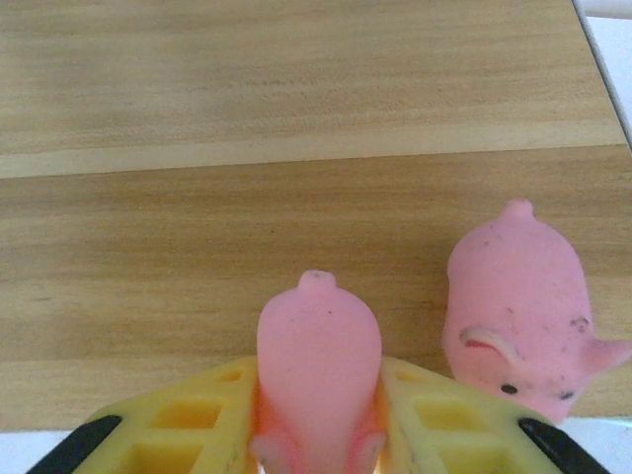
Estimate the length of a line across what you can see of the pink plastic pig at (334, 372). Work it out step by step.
Physical size: about 2.4 cm
Endpoints: (259, 372), (379, 372)
Apparent size = 379 - 259 = 120 px
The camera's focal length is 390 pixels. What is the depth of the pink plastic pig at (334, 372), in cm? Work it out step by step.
Depth = focal length * physical size / apparent size = 390 * 2.4 / 120 = 7.8 cm
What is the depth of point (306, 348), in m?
0.077
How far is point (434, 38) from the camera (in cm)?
14.7
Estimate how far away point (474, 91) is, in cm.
13.7
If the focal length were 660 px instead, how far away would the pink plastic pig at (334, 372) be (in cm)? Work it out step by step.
Depth = focal length * physical size / apparent size = 660 * 2.4 / 120 = 13.2 cm
